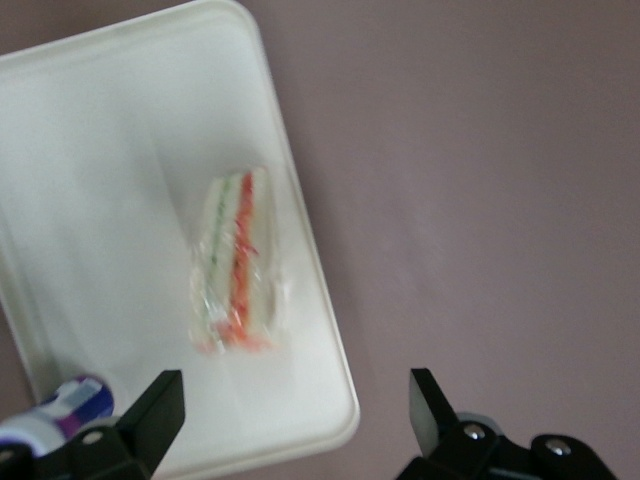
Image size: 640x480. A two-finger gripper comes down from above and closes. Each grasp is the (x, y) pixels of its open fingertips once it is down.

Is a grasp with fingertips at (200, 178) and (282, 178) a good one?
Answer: No

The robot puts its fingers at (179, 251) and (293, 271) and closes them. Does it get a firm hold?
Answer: Yes

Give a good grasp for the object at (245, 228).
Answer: [[189, 273], [281, 271]]

